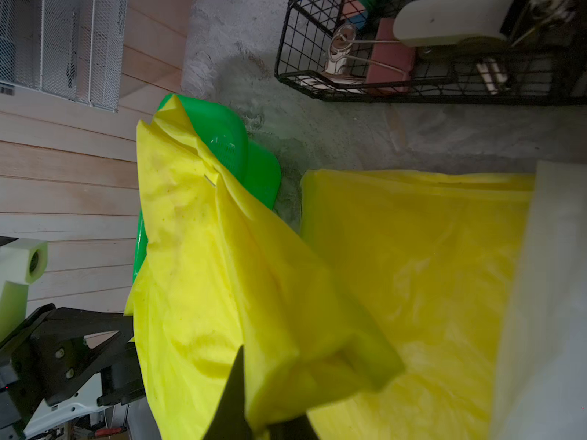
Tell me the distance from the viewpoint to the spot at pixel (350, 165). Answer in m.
0.263

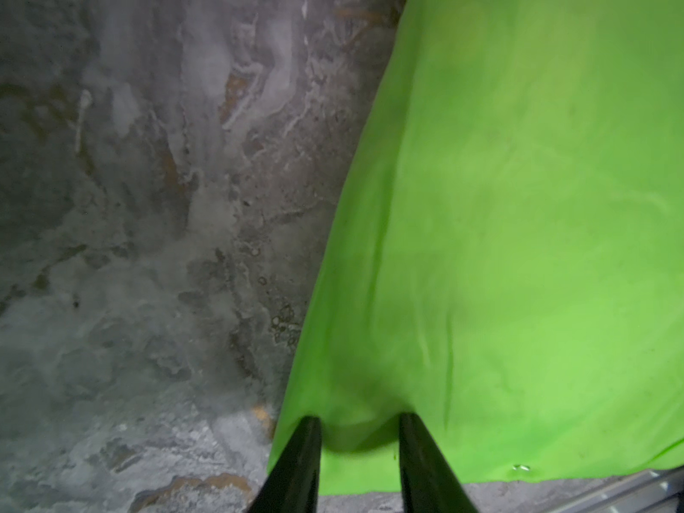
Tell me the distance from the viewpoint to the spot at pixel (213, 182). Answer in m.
0.088

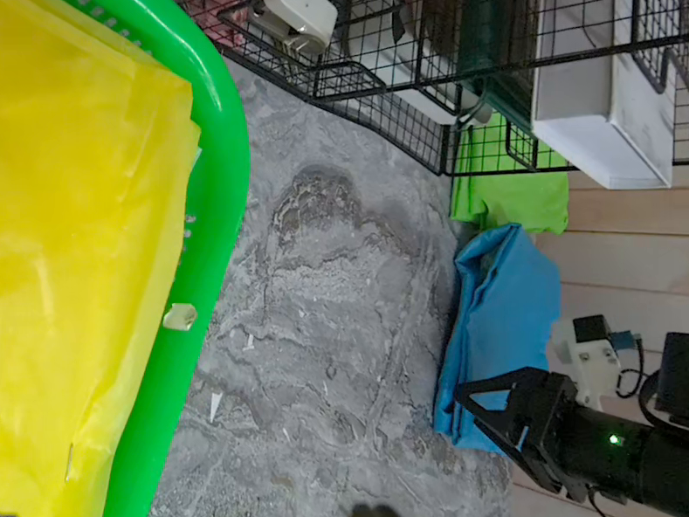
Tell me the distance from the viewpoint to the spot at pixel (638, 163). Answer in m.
0.472

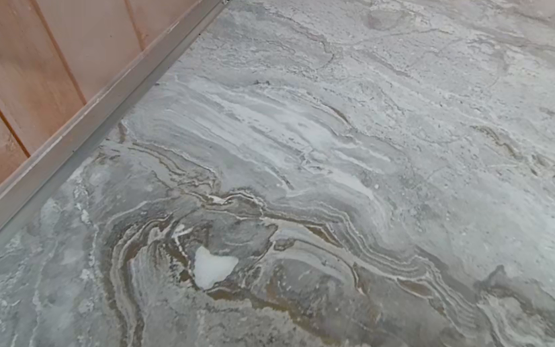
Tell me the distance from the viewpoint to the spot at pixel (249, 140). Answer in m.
0.277

